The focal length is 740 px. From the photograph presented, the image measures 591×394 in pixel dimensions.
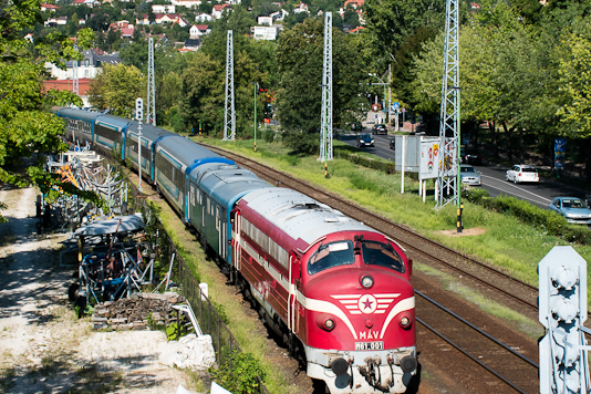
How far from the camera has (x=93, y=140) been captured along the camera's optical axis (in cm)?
6865

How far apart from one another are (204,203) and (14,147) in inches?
344

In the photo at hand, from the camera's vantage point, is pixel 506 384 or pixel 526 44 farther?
pixel 526 44

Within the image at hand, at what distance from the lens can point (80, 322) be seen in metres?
23.4

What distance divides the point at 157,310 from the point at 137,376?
4.89m

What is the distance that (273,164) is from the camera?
206ft

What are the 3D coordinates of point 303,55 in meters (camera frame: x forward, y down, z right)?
(67.86, -13.09, 0.77)

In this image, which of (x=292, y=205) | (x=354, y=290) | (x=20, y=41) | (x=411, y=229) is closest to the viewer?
(x=354, y=290)

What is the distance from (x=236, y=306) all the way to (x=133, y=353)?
15.2 ft

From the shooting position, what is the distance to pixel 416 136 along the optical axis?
41359mm

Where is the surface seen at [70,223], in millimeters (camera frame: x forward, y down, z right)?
(36958, 1290, -11257)

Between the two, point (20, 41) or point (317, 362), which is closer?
point (317, 362)

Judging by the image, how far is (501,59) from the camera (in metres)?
61.2

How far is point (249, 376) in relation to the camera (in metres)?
15.8

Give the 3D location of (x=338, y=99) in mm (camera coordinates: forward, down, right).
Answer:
(69981, -9358, 4069)

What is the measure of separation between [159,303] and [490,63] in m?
49.3

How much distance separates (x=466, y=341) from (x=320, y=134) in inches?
1839

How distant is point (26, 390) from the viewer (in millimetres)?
18077

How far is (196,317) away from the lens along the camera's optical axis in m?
22.1

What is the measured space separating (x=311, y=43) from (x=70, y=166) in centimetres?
3582

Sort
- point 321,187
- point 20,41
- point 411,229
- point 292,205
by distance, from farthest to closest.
1. point 321,187
2. point 411,229
3. point 20,41
4. point 292,205

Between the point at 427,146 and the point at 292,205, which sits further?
the point at 427,146

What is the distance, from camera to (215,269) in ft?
96.3
